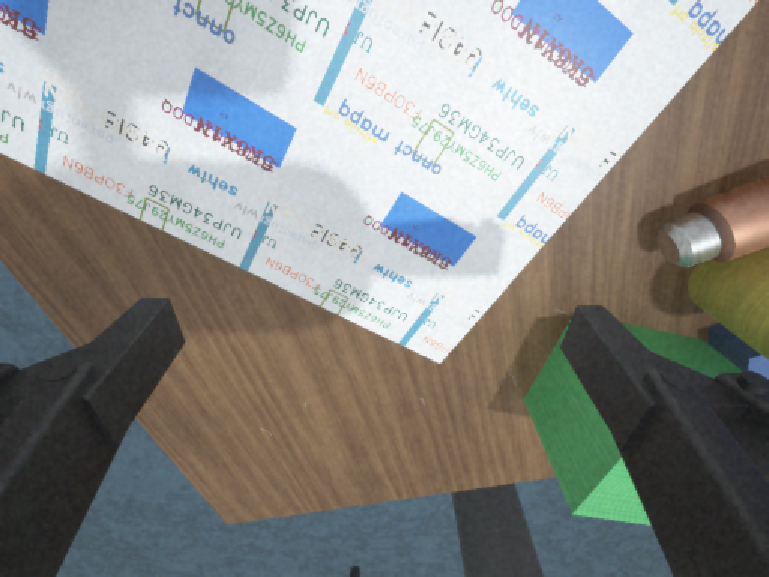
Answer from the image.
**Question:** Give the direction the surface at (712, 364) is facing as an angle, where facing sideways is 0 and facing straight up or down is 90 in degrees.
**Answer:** about 0 deg

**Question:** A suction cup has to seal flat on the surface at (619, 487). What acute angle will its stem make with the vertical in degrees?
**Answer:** about 0 deg

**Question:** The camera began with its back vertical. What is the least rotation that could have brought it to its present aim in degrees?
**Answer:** about 60 deg

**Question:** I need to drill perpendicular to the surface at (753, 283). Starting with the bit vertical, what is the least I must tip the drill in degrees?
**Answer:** about 88 deg

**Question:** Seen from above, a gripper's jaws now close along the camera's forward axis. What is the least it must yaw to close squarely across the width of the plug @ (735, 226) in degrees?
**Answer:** about 26 deg

